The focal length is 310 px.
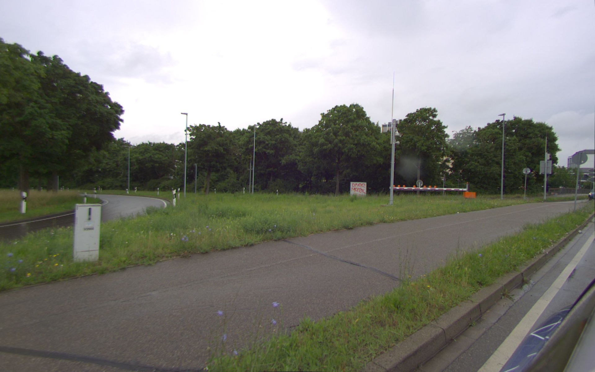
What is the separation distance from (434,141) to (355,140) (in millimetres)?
9700

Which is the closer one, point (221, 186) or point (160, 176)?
point (221, 186)

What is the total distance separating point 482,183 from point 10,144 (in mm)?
52138

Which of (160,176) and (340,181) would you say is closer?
(340,181)

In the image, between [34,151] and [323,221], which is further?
[34,151]

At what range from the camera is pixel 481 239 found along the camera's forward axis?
7.53m

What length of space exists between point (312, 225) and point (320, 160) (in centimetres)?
4173

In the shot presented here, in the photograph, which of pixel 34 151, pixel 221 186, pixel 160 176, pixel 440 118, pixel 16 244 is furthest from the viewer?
pixel 160 176

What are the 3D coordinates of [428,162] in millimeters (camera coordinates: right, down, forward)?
(20293, -2885, 46189)

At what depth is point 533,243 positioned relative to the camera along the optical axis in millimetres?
6470

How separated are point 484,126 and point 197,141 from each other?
48.1 metres

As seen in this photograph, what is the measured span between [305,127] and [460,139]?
25.8 meters

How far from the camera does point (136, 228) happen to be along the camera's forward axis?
317 inches

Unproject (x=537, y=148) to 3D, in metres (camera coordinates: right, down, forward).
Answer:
(37.99, -5.16, 47.94)

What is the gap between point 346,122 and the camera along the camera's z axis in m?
41.0

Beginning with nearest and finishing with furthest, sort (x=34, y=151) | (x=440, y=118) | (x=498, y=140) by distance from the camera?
1. (x=34, y=151)
2. (x=440, y=118)
3. (x=498, y=140)

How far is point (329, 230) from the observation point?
8031 millimetres

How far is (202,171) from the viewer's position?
200 ft

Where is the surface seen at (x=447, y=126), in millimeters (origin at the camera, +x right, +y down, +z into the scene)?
(20237, -7123, 40407)

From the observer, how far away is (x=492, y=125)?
5189cm

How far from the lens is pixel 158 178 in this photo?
243 ft

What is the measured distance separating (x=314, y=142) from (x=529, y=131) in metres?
34.8

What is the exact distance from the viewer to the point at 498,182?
45.4 metres
